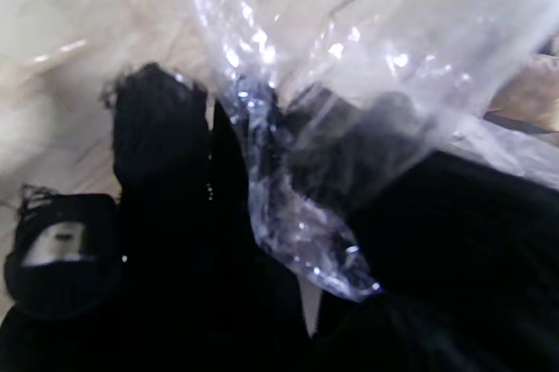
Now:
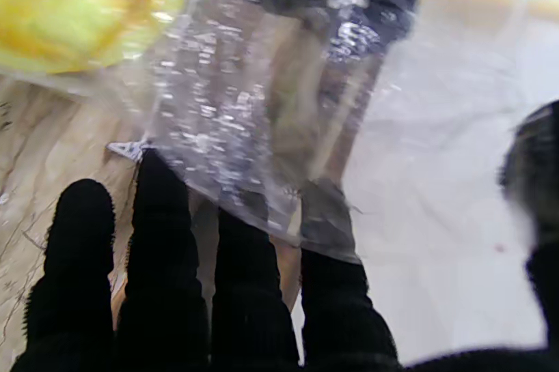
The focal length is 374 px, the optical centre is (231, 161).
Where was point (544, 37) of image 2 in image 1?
out of view
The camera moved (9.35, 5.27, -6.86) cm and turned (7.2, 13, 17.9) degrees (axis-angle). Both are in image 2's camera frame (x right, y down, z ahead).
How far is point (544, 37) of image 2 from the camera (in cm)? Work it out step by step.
In image 1: out of view, so can't triangulate
Depth ≈ 77.4 cm
